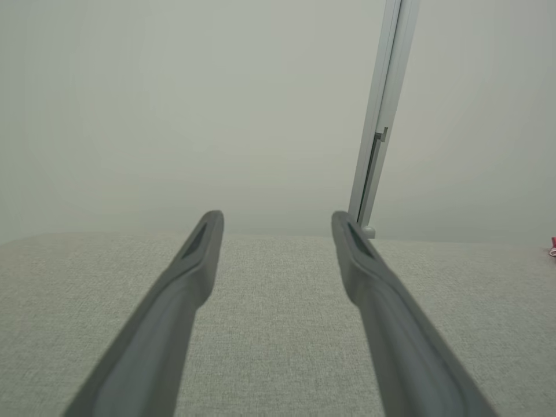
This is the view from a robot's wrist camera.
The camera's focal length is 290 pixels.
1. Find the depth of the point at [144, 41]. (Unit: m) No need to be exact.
approx. 0.58 meters
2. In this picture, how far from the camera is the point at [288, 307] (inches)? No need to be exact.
approx. 12 inches
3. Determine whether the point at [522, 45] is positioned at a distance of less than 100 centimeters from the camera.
yes
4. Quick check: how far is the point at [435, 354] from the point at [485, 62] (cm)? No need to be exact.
approx. 76 centimeters
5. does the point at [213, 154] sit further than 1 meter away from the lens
no
